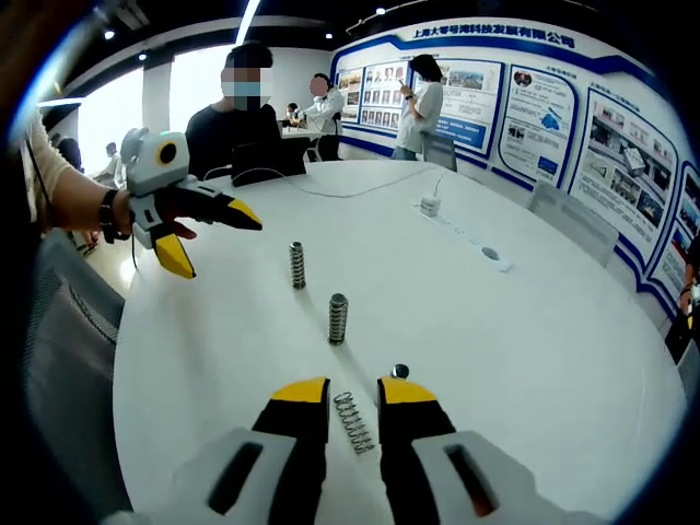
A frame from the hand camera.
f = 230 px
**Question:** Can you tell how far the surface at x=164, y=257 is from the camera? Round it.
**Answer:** 14 centimeters

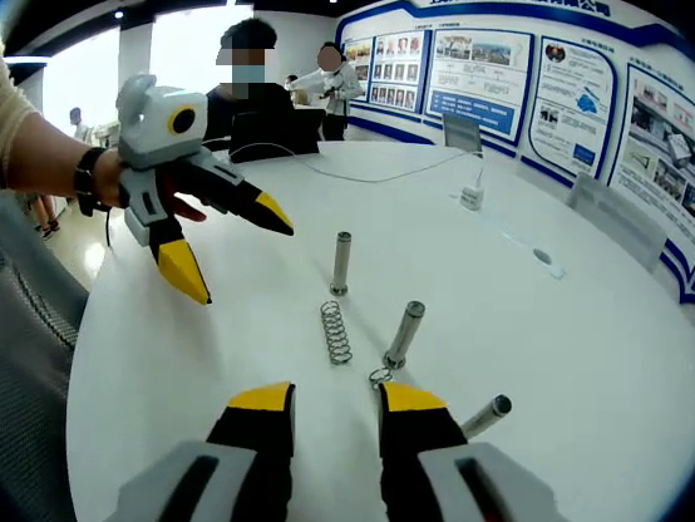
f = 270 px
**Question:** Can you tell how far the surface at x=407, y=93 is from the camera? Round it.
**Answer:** 258 centimeters

